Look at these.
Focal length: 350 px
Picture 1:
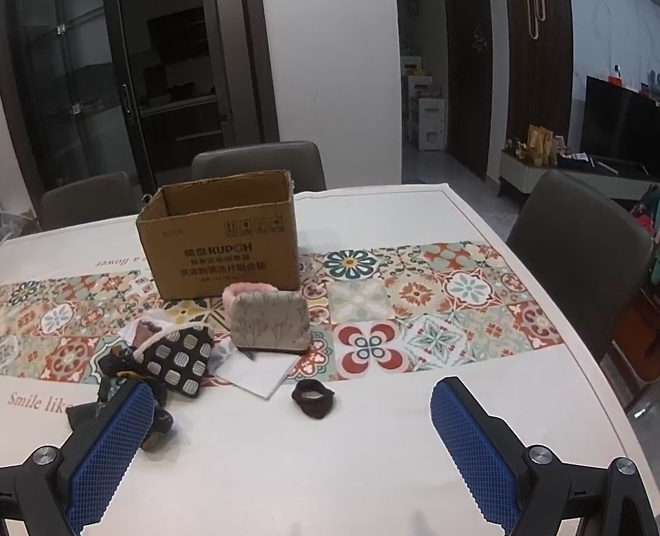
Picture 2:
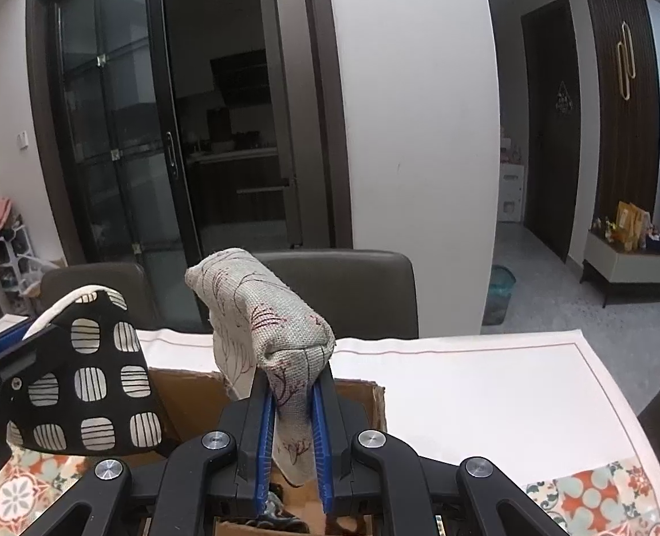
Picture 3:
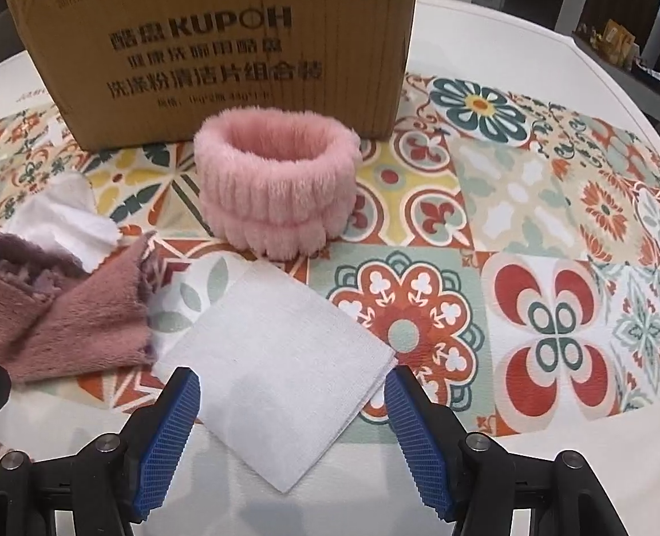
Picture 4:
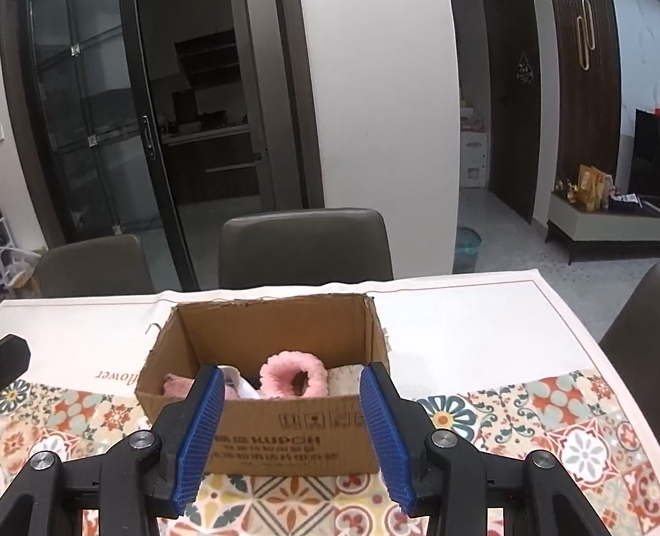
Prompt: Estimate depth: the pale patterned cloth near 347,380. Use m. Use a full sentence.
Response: The scene depth at the pale patterned cloth near 347,380 is 0.395m.

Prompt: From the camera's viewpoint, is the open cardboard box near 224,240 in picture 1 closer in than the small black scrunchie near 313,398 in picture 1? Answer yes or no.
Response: No

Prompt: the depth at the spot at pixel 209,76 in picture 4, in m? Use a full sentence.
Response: From the look of it, the spot at pixel 209,76 in picture 4 is 3.106m from the camera.

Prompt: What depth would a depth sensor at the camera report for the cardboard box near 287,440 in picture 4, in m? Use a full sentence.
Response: Looking through the camera, the cardboard box near 287,440 in picture 4 is about 0.298m away.

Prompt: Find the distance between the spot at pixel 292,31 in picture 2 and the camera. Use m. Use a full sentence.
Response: The depth of the spot at pixel 292,31 in picture 2 is 1.224m.

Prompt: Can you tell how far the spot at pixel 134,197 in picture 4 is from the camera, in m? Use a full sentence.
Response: The camera is separated from the spot at pixel 134,197 in picture 4 by 1.559m.

